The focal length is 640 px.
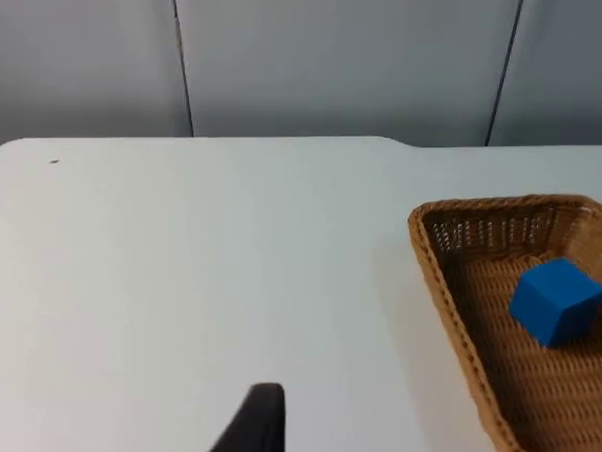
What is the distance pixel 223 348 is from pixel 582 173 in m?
0.49

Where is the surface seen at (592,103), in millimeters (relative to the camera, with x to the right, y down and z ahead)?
(383, -161, 853)

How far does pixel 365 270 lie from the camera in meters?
0.65

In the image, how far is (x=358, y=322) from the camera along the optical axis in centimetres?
59.2

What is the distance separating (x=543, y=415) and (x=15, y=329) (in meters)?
0.46

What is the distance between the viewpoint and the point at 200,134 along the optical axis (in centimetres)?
89.7

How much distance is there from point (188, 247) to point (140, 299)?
0.08 m

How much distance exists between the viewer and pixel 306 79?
838 millimetres

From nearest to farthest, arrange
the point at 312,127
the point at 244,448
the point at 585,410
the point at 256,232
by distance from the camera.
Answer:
the point at 244,448, the point at 585,410, the point at 256,232, the point at 312,127

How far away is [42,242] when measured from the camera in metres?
0.68

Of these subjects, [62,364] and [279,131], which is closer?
[62,364]

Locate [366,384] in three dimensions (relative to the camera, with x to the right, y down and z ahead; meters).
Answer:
(0.055, 0.133, 0.538)

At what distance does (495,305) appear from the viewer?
0.59m

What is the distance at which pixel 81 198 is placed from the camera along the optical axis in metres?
0.74

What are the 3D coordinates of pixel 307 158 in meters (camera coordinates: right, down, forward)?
(0.008, -0.085, 0.805)

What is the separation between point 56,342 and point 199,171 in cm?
28.1

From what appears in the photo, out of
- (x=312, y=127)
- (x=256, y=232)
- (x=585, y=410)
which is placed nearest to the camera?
(x=585, y=410)

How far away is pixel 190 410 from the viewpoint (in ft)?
1.70

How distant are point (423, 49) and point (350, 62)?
9.2 cm

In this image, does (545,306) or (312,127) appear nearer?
(545,306)

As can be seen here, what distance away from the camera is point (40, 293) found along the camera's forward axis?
0.62m

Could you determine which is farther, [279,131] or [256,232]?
[279,131]

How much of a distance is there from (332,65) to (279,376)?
1.438 ft
